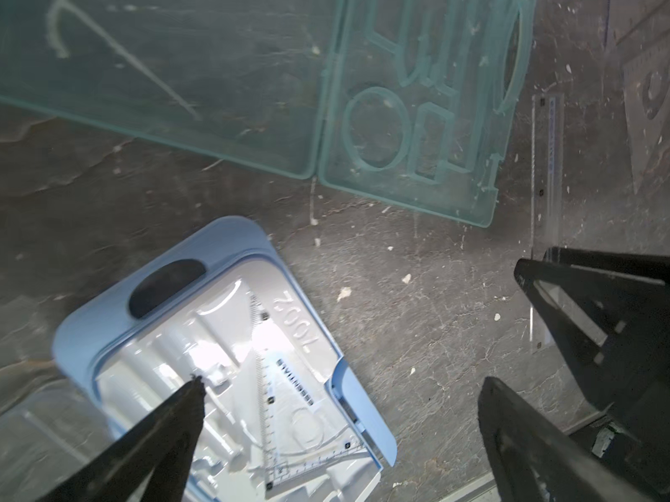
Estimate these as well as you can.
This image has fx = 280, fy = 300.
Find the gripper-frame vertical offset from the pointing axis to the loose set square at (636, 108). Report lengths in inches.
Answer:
Move the gripper 2.7 inches up.
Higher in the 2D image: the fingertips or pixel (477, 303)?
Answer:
Pixel (477, 303) is higher in the 2D image.
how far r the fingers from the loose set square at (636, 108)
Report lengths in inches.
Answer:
approx 17.3 inches
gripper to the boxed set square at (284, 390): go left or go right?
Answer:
Hmm, left.
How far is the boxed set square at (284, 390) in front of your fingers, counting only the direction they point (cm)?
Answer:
About 4.3 centimeters.
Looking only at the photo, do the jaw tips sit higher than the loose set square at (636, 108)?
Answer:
No.
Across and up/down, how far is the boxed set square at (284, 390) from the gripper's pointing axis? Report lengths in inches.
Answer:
It's 1.3 inches left and 2.1 inches down.
